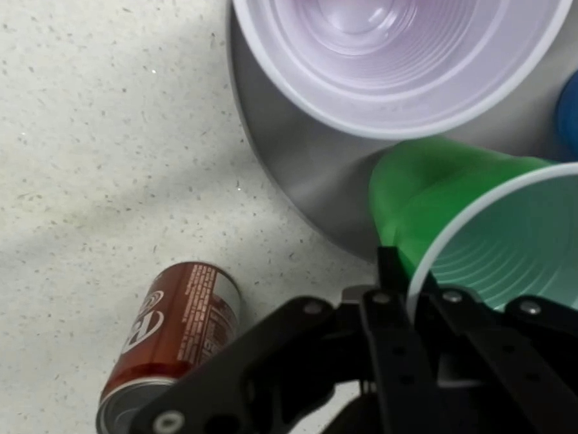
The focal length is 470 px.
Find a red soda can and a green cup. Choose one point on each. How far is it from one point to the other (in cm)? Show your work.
Red soda can: pixel (186, 323), depth ≈ 22.9 cm
Green cup: pixel (567, 233), depth ≈ 18.5 cm
Offset across the image ≈ 16.7 cm
Depth offset = 22.9 − 18.5 = 4.4 cm
Distance = √(offset across the image² + depth offset²) = √(16.7² + 4.4²) = 17.3 cm
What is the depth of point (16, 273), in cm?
28.6
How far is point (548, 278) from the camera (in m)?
0.193
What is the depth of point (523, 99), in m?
0.258
